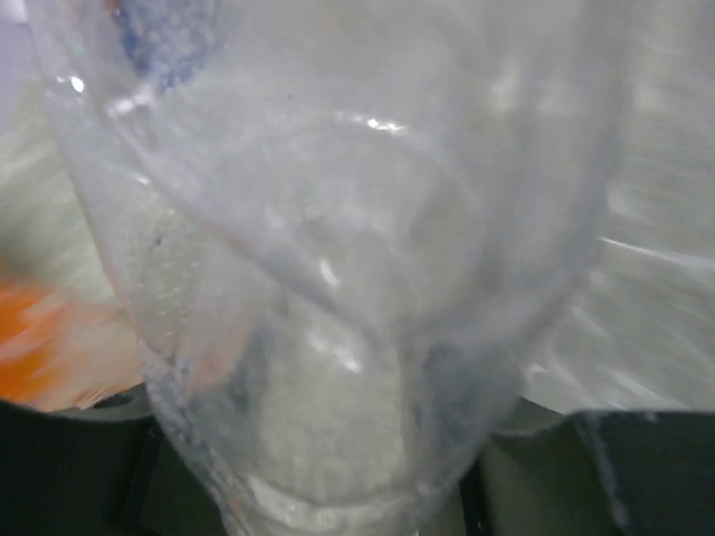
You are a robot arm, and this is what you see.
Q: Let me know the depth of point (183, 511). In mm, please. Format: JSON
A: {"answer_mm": 75}
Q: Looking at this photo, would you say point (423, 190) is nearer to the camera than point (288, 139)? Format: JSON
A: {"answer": true}
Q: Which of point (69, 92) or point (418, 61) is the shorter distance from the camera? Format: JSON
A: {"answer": "point (418, 61)"}
